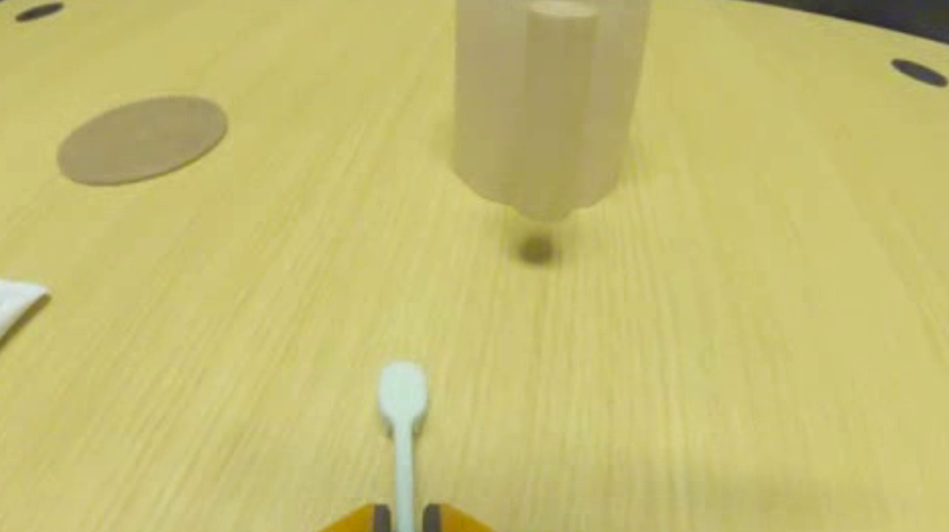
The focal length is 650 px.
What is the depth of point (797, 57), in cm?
41.2
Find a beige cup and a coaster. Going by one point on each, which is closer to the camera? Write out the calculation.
Beige cup: pixel (553, 5), depth ≈ 19.1 cm
Coaster: pixel (147, 137), depth ≈ 32.5 cm
Compare the depths: 19.1 < 32.5
Closer to the camera: beige cup
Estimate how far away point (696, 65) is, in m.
0.39
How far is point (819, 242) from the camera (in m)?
0.24
